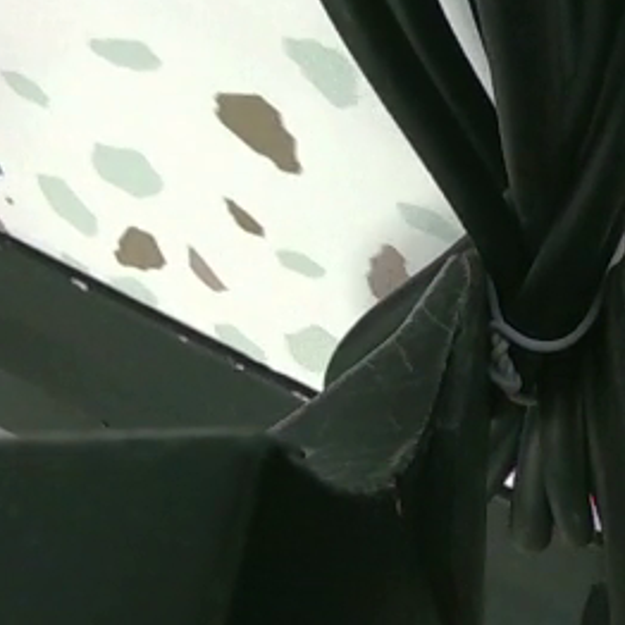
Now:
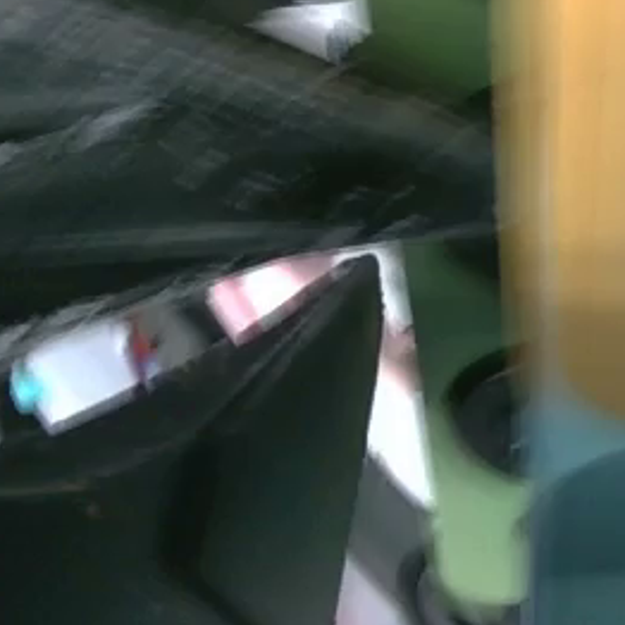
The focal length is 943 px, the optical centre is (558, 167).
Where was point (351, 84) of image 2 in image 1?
moved
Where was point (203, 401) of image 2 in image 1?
on the gripper
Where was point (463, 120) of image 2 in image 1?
moved
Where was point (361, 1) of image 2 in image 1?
moved
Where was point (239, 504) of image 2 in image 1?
on the gripper
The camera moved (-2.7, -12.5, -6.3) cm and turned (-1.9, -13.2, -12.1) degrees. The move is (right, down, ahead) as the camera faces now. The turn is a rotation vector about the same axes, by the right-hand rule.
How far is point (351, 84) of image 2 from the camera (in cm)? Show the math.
Same point in image 1: it moved, so can't triangulate
Depth ≈ 8.7 cm
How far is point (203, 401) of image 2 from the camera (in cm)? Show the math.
Same point in image 1: it moves with the camera, so can't triangulate
Depth ≈ 8.8 cm
